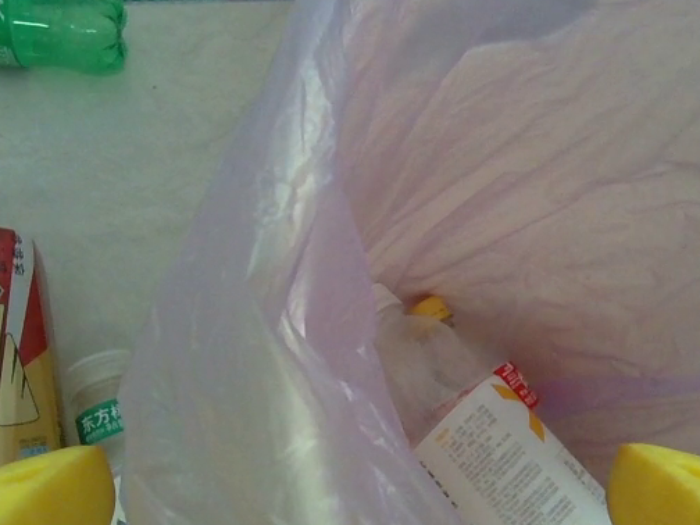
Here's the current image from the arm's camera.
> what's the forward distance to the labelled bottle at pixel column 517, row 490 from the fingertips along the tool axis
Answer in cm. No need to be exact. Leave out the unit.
11
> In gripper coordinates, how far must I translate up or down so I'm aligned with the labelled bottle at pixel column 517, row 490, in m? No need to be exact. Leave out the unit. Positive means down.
+0.13
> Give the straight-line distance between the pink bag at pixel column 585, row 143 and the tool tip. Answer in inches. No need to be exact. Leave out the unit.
7
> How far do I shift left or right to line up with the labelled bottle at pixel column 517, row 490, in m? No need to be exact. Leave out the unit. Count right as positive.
+0.07
